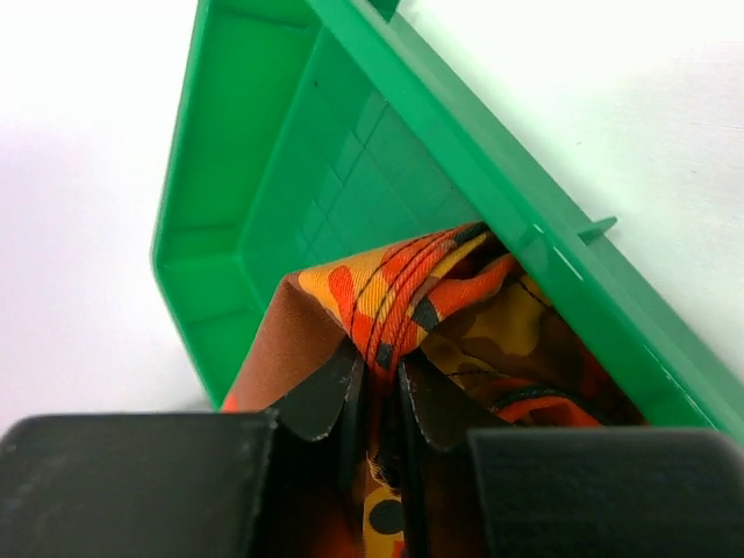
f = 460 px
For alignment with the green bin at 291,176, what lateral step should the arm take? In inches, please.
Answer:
Looks like 2.2 inches left.
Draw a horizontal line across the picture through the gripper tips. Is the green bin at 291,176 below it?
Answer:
No.
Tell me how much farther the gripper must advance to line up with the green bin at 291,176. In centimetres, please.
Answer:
Looks like 14.9 centimetres.
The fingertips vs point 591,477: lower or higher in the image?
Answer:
The fingertips are higher in the image.
